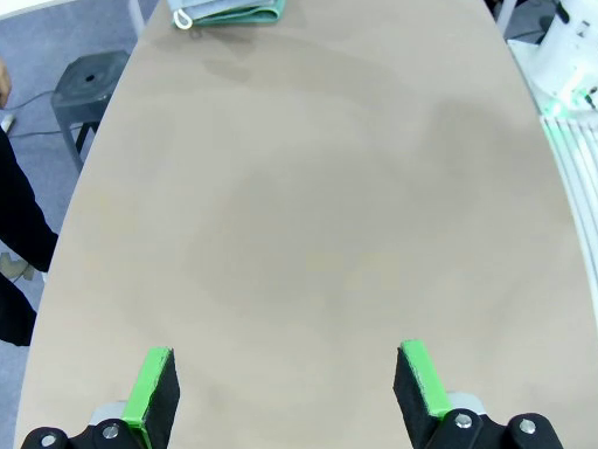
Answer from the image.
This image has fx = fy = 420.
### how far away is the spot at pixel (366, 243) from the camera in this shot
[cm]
I'd say 42cm.

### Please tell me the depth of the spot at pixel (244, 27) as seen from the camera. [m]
Maybe 0.61m.

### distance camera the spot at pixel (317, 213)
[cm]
Approximately 44cm.

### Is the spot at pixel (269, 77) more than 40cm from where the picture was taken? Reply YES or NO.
YES.

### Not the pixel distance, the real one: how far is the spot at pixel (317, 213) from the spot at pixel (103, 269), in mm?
They're about 231mm apart.

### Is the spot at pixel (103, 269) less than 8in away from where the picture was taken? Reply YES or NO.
NO.

